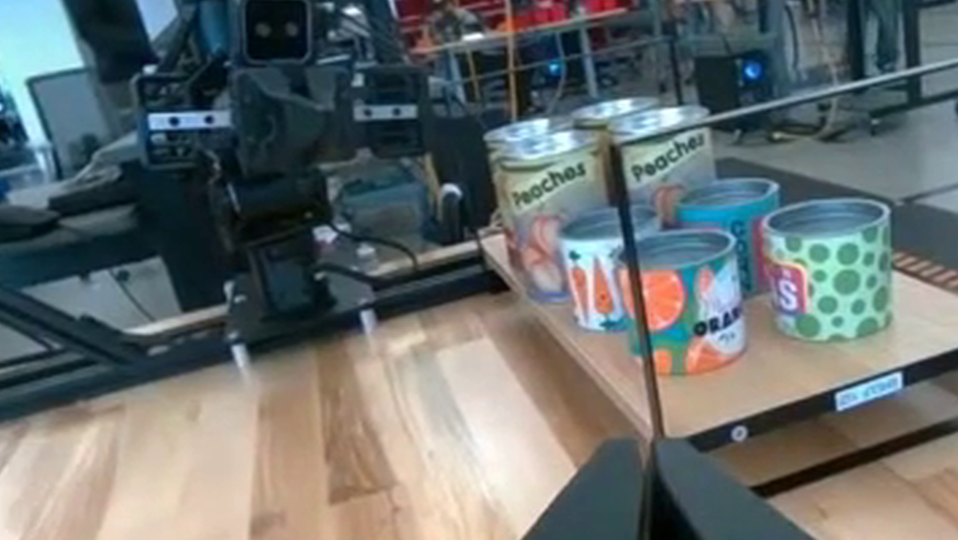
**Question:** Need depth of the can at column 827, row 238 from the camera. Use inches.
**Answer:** 17.2 in

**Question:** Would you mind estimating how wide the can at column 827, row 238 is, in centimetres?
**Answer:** 6.1 cm

